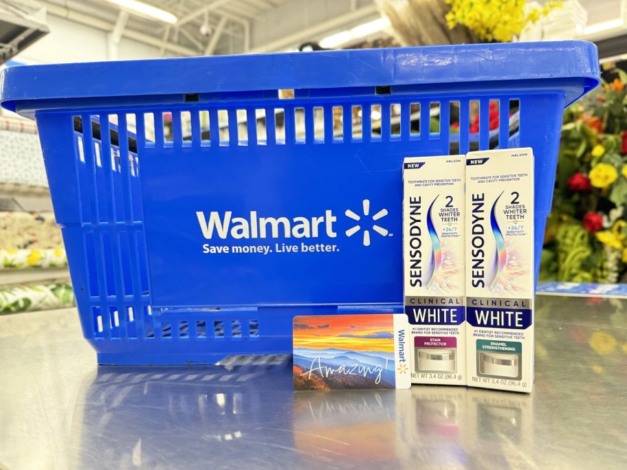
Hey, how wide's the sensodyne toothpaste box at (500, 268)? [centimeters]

4.6

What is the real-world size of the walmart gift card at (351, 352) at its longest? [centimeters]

8.7

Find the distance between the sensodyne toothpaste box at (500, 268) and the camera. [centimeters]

40.2

